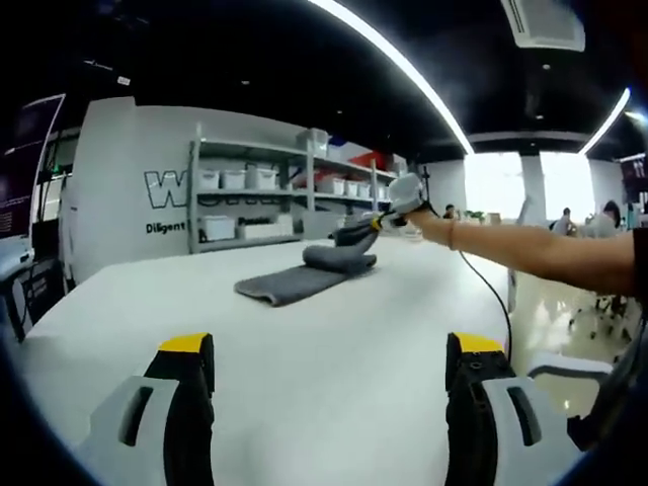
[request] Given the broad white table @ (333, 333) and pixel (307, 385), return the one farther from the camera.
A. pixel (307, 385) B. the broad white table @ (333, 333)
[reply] B. the broad white table @ (333, 333)
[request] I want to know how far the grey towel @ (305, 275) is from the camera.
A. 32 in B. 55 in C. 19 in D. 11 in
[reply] C. 19 in
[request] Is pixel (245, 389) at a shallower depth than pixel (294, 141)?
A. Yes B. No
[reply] A. Yes
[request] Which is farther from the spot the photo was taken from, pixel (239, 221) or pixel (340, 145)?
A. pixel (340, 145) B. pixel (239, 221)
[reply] A. pixel (340, 145)
